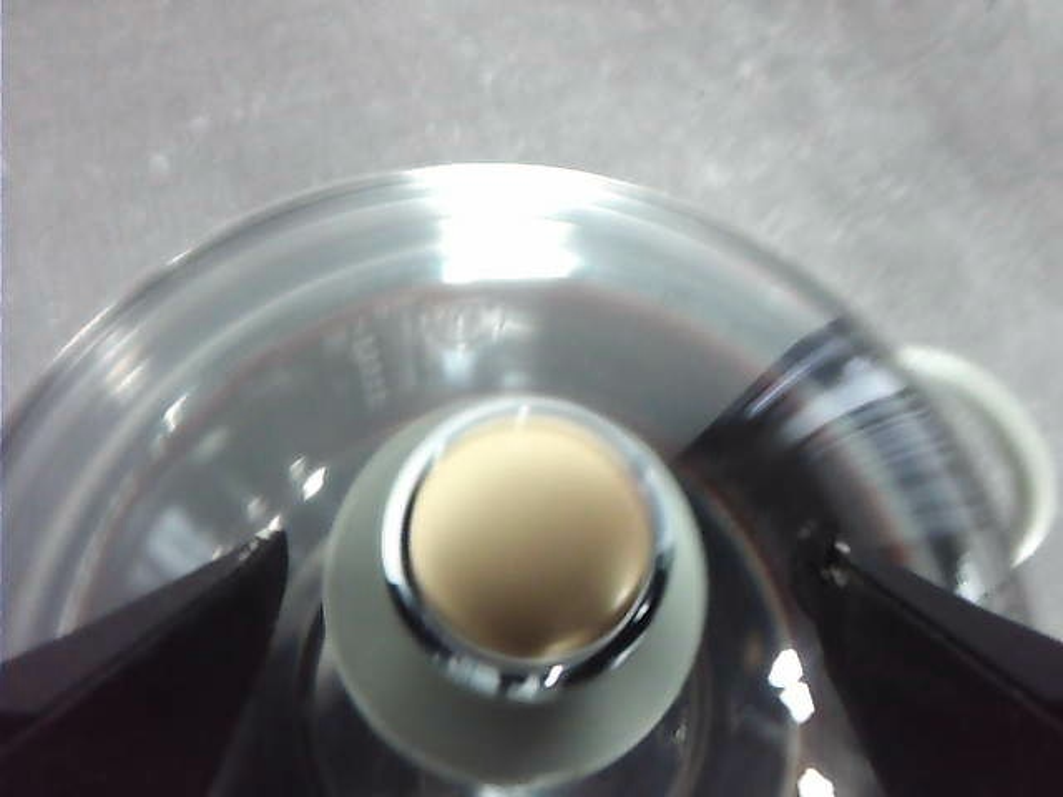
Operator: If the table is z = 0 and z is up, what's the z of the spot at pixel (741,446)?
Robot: Relative to the table, the height of the spot at pixel (741,446) is 12.6 cm.
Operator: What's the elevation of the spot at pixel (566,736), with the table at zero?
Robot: Measured up from the table, the spot at pixel (566,736) is at 17.7 cm.
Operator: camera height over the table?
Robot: The camera is 31.1 cm above the table.
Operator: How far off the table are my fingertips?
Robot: The fingertips are 18.0 cm off the table.
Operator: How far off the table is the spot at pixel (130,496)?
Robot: The spot at pixel (130,496) is 12.6 cm above the table.
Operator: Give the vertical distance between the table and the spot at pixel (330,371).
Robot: Measured up from the table, the spot at pixel (330,371) is at 12.2 cm.
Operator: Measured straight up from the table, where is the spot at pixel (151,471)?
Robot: Relative to the table, the height of the spot at pixel (151,471) is 12.6 cm.
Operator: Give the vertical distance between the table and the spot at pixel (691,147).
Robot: Relative to the table, the height of the spot at pixel (691,147) is 0.0 cm.
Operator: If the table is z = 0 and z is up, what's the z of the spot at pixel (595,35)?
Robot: The spot at pixel (595,35) is 0.0 cm above the table.
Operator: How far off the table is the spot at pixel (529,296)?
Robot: Measured up from the table, the spot at pixel (529,296) is at 13.1 cm.
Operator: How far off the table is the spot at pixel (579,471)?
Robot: Relative to the table, the height of the spot at pixel (579,471) is 19.5 cm.
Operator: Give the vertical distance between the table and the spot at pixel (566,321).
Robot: Measured up from the table, the spot at pixel (566,321) is at 12.9 cm.
